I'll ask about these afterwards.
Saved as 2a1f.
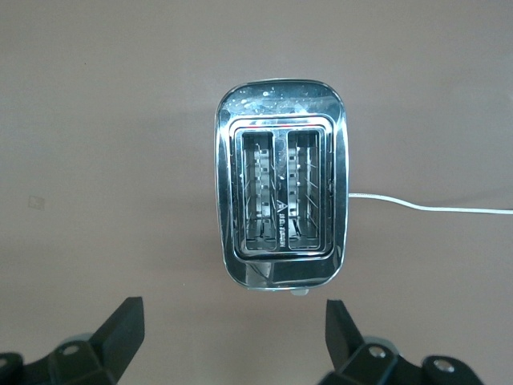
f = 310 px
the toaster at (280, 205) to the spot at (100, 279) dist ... 407 mm
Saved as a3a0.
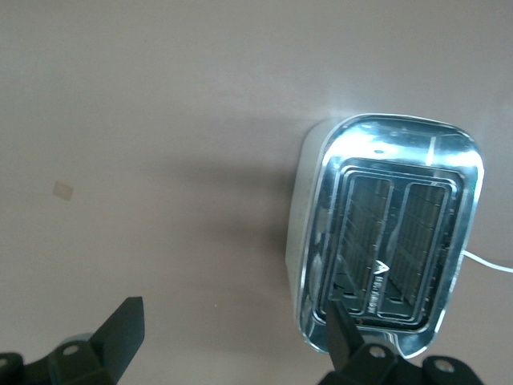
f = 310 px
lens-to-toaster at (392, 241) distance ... 297 mm
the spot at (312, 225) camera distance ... 299 mm
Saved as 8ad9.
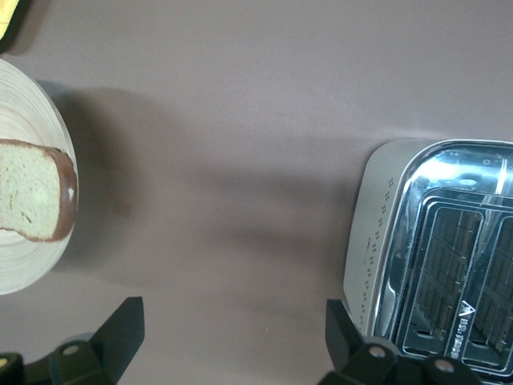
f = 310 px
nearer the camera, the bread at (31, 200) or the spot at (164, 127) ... the bread at (31, 200)
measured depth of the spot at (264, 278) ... 482 mm
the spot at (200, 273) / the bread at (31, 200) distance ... 249 mm
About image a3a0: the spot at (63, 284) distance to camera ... 509 mm
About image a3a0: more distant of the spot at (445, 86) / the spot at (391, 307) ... the spot at (445, 86)
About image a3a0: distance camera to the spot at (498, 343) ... 517 mm
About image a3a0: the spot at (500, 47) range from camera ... 427 mm
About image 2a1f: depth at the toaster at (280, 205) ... 364 mm
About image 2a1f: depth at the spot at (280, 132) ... 351 mm
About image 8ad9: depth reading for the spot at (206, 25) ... 432 mm
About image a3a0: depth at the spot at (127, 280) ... 506 mm
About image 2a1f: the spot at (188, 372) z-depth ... 598 mm
